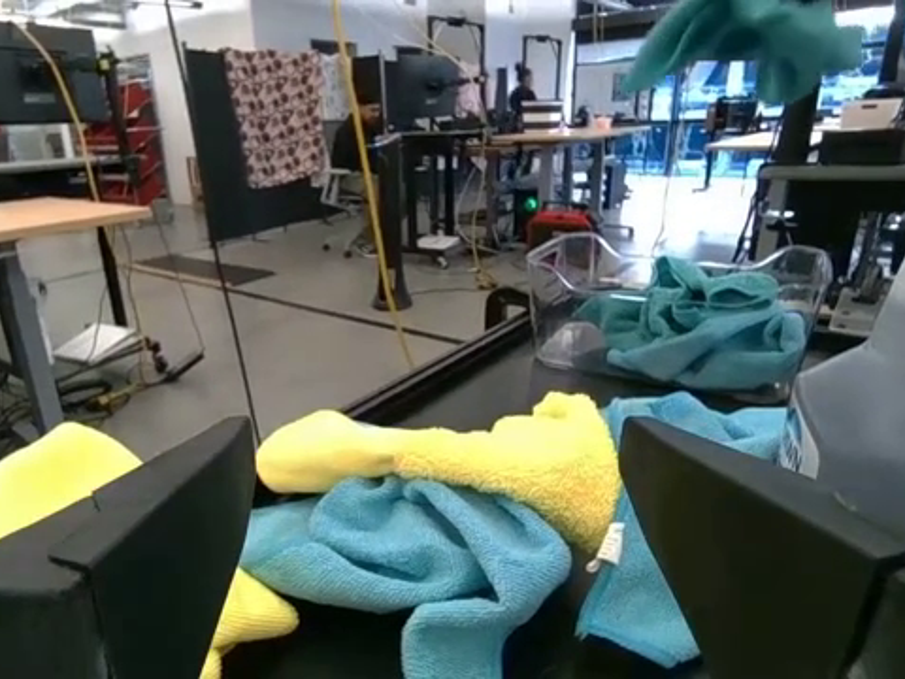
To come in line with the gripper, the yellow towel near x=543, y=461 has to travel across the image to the left.
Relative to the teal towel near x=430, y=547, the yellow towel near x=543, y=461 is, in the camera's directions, 6cm to the right, 4cm up and 2cm forward.
